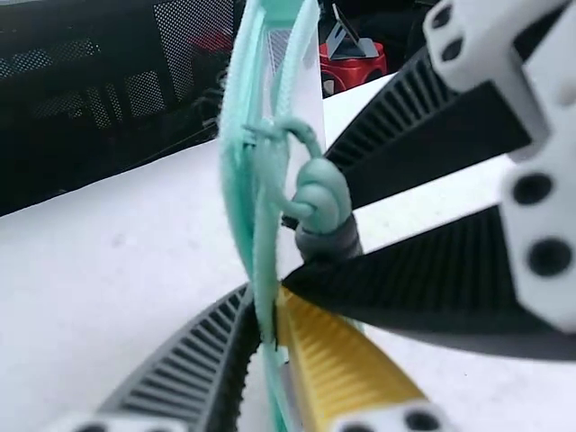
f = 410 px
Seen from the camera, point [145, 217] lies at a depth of 417 mm.
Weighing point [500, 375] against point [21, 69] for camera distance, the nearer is point [500, 375].
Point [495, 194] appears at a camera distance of 398 mm.
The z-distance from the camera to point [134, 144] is 593 mm.
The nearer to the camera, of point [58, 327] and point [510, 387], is point [510, 387].
